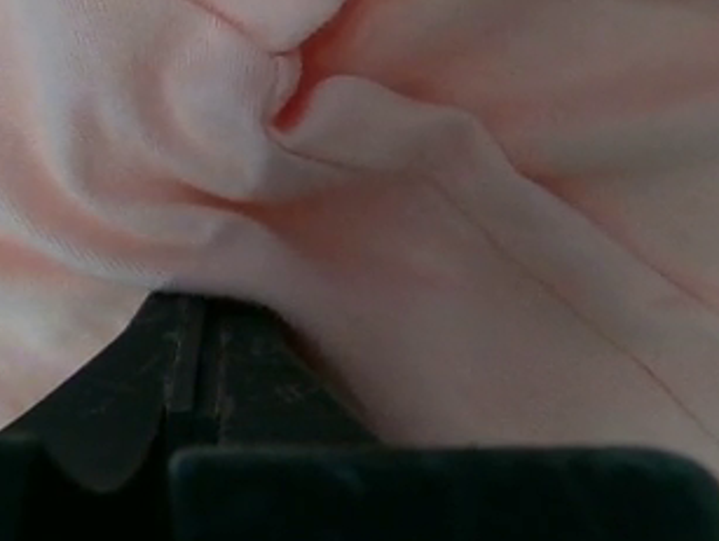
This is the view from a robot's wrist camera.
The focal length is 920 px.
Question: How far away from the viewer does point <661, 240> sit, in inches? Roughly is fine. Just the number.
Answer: 5

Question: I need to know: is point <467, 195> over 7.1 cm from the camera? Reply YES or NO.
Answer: YES

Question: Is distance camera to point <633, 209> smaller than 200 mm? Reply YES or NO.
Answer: YES

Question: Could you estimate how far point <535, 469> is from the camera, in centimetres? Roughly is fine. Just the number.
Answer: 4

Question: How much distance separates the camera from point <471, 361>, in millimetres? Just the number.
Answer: 134

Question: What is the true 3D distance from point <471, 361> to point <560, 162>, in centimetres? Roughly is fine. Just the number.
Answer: 3

